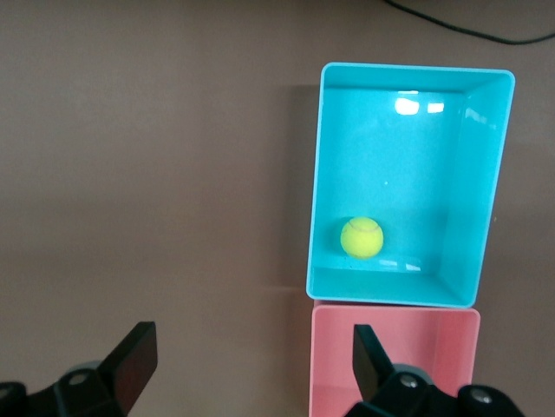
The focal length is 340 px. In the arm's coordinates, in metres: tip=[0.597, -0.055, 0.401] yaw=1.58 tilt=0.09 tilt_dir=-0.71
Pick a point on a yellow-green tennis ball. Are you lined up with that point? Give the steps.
Yellow-green tennis ball: at (361, 234)
Spot straight below the gripper: (285, 201)
Gap right in the picture: about 0.116 m
Gap up in the picture: about -0.040 m
Picture right, in the arm's axes = (cos(yaw), sin(yaw)) = (cos(1.58), sin(1.58)) = (-0.009, 1.000)
Picture up, in the arm's axes = (-sin(yaw), cos(yaw)) = (-1.000, -0.009)
Move = gap right * picture right + gap up * picture up = 0.116 * (-0.009, 1.000) + (-0.040) * (-1.000, -0.009) = (0.039, 0.116) m
New position = tip + move = (0.597, -0.055) + (0.039, 0.116) = (0.636, 0.061) m
Distance to move = sqrt(0.039^2 + 0.116^2) = 0.122 m
Lined up (within 0.02 m)? 0.122 >= 0.02, so no
